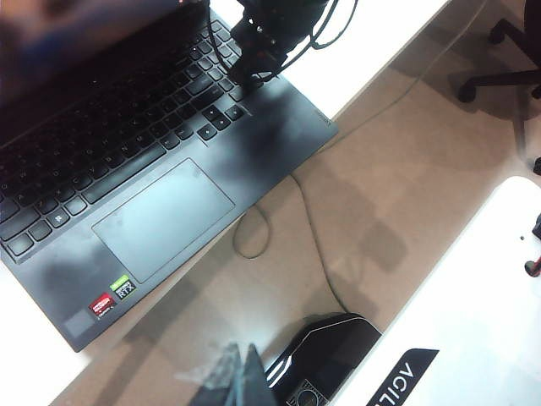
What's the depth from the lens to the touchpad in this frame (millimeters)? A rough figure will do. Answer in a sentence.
The range from the camera to the touchpad is 383mm.
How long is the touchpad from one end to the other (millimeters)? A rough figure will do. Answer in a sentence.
The true length of the touchpad, not its pixel size, is 120mm.
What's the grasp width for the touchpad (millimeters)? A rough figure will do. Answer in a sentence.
The span of the touchpad from edge to edge is 74mm.
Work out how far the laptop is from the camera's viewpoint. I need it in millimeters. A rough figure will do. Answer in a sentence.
In camera coordinates, the laptop has a depth of 412mm.
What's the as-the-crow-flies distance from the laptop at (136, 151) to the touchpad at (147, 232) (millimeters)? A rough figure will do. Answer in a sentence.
The vector from the laptop at (136, 151) to the touchpad at (147, 232) has a length of 92mm.
